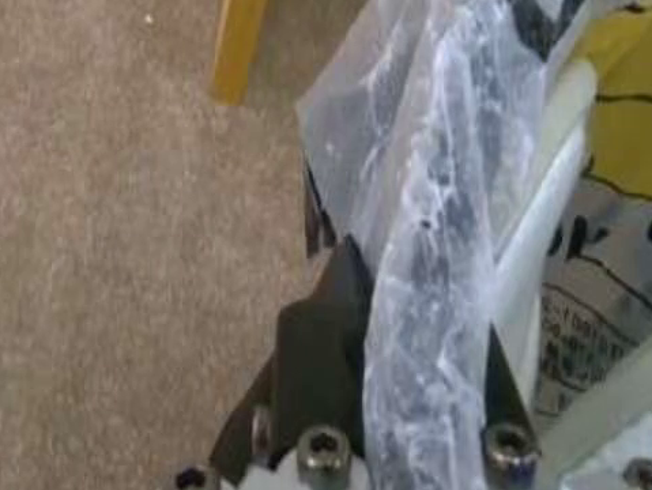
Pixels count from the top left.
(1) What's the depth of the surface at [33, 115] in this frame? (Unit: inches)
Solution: 17.7in
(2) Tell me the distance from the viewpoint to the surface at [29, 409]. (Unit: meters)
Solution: 0.365m
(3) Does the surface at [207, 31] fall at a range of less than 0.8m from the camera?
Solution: yes
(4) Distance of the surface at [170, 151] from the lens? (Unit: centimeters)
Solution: 47.3cm
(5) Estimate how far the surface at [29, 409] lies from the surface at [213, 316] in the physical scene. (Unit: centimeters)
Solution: 11.7cm
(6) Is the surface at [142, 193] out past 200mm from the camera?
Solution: yes
